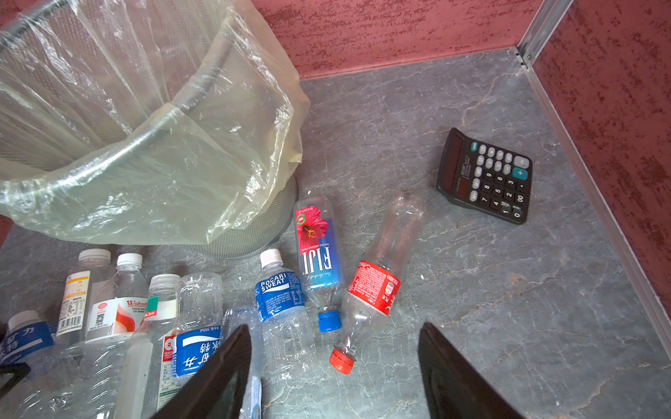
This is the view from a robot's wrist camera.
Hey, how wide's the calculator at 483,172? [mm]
148 millimeters

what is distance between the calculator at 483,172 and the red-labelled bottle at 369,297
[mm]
271 millimeters

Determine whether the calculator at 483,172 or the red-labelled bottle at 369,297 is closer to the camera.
the red-labelled bottle

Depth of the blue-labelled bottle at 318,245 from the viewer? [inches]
13.1 inches

